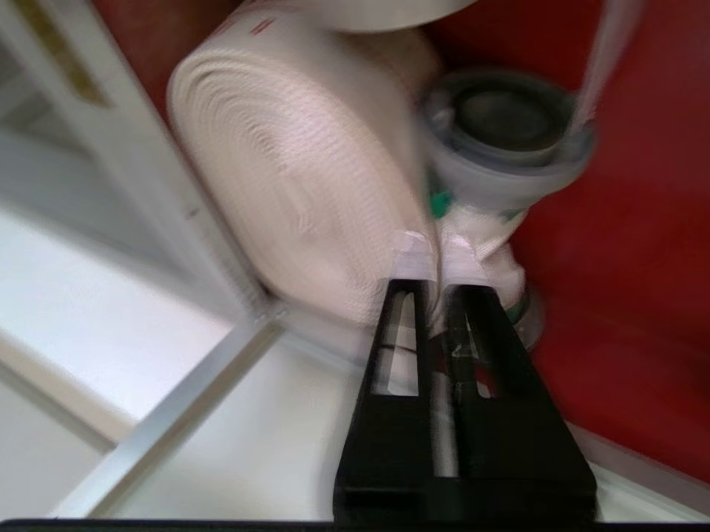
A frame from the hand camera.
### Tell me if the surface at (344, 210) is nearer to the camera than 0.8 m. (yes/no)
yes

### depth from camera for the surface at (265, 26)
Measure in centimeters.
30

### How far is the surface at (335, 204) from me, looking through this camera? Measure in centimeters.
33

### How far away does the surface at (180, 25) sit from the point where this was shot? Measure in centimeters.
33

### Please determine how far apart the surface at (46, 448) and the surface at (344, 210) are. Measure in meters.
0.50

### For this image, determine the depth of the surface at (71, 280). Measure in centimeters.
69

